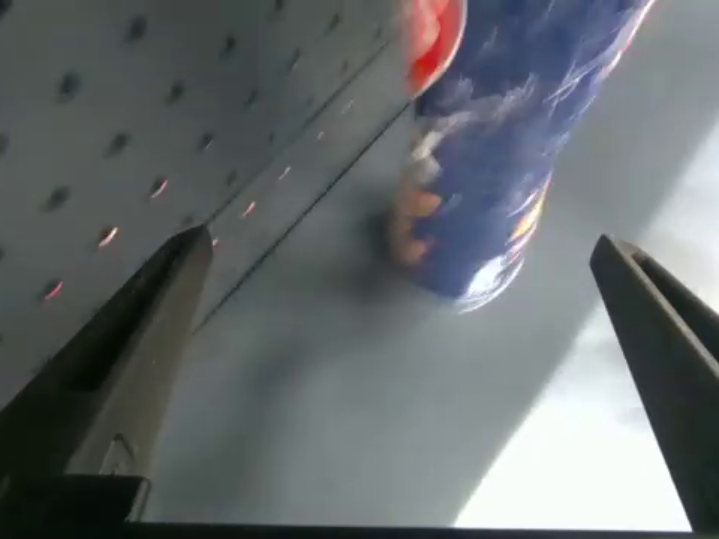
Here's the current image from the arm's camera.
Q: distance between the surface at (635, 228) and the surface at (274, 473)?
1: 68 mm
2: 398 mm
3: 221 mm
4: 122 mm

3

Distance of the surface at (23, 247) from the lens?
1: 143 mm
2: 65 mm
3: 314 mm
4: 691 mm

1

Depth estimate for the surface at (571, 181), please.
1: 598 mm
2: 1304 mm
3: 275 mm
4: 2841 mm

3

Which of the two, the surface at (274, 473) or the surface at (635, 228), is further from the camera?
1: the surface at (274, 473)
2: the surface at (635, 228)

2

